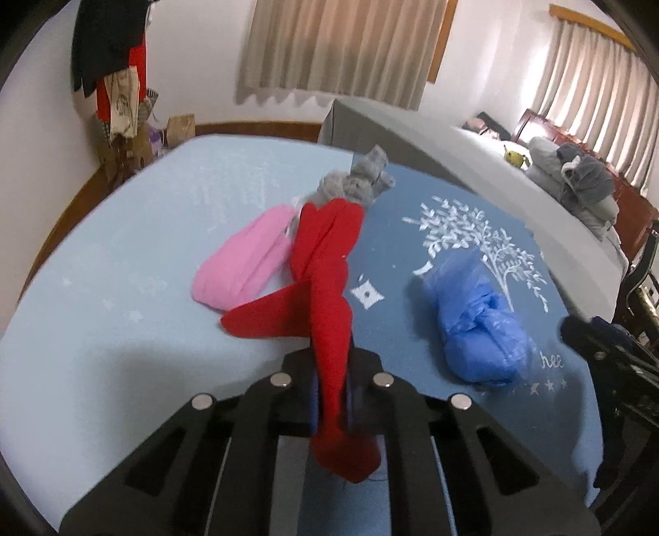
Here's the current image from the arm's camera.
Need the closer of the spot at 491,365 and the spot at 500,127 to the camera.
=> The spot at 491,365.
Can you see a grey balled-up sock-like wad? (Y/N)
=> Y.
